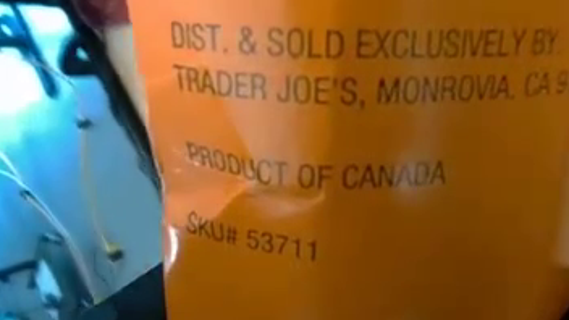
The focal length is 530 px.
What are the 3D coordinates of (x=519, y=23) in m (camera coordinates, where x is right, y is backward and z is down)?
(0.024, -0.052, -0.014)

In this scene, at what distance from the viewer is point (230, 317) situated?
2.46 inches

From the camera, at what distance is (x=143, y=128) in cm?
68.1

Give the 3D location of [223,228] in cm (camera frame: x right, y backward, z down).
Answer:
(-0.7, -6.0, 0.8)

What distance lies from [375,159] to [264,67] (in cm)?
1.5

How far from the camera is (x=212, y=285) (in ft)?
0.205

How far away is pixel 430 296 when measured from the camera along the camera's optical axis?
2.34 inches

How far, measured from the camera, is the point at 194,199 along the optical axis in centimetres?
6.1

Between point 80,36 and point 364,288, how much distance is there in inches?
29.12

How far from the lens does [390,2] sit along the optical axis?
0.049 metres

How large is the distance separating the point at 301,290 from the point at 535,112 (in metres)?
0.033

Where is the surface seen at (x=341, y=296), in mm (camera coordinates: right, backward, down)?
(6, -58, 15)

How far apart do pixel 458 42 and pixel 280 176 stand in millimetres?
23

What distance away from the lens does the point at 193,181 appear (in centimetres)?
6.1

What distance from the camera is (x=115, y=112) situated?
0.725 metres

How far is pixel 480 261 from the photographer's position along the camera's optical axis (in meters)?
0.060

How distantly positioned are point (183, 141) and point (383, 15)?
0.086 ft

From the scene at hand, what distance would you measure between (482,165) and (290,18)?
2.6 cm
